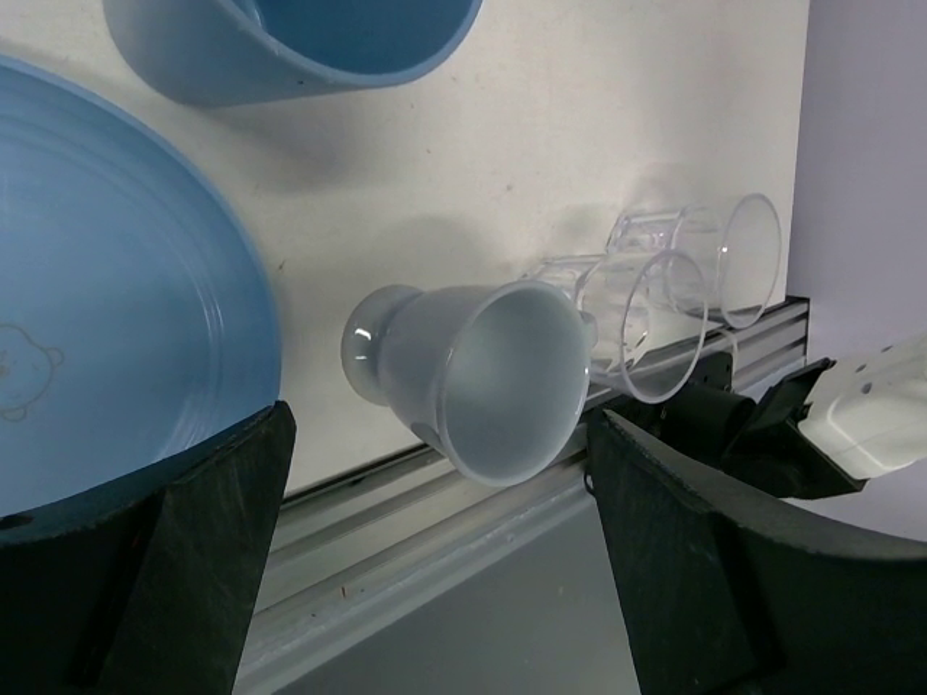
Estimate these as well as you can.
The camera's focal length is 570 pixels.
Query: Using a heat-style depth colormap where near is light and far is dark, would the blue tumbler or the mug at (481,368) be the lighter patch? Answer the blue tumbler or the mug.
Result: the blue tumbler
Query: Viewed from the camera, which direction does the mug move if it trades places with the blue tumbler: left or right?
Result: left
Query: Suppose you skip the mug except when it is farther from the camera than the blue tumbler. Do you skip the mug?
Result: no
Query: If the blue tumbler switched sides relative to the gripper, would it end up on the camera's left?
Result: no
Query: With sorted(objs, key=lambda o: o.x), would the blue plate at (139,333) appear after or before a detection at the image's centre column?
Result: before
